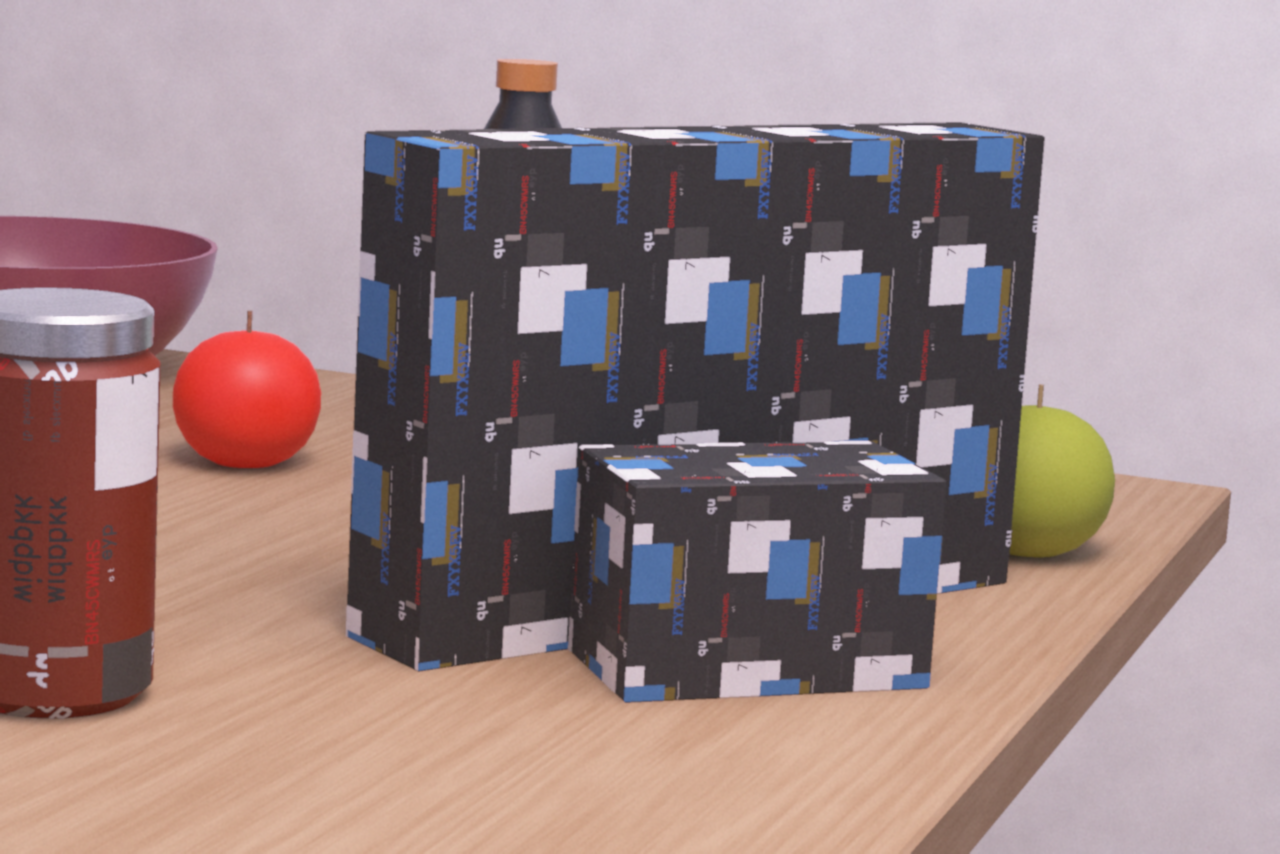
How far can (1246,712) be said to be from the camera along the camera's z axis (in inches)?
69.32

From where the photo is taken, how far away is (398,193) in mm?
1005

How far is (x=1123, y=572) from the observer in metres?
1.226

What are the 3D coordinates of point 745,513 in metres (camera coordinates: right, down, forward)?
(0.037, 0.030, 0.996)

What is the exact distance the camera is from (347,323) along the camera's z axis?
1942 mm

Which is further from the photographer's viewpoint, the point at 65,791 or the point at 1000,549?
the point at 1000,549

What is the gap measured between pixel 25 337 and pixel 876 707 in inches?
12.81

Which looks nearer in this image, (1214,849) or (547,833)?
(547,833)

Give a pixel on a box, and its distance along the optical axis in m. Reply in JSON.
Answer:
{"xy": [666, 340], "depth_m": 1.058}

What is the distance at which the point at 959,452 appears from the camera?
3.811 ft

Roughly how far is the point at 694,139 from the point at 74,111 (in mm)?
1031

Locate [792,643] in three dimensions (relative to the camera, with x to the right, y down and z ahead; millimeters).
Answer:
(55, 78, 1013)

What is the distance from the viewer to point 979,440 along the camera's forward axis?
45.95 inches

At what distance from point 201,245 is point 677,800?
72.9cm

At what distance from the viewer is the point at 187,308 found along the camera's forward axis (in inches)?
58.53

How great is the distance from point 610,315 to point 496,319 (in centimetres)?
5.1

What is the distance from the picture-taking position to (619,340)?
104.4cm

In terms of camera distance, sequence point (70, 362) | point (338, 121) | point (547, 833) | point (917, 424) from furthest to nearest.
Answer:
point (338, 121)
point (917, 424)
point (70, 362)
point (547, 833)
